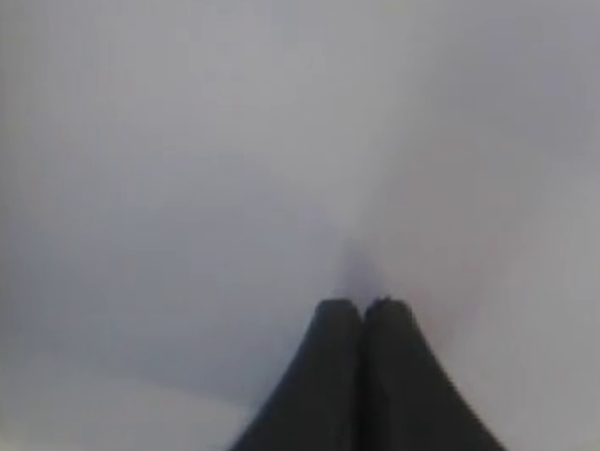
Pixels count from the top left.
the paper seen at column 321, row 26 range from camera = 11.9 centimeters
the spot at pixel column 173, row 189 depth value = 12.1 centimeters
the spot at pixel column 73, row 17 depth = 11.7 centimeters
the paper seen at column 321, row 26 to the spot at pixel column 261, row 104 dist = 1.4 centimeters
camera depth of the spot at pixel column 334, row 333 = 10.5 centimeters
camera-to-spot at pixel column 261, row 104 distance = 12.0 centimeters
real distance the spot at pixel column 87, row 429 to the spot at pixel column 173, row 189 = 3.6 centimeters
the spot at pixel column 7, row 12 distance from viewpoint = 11.7 centimeters
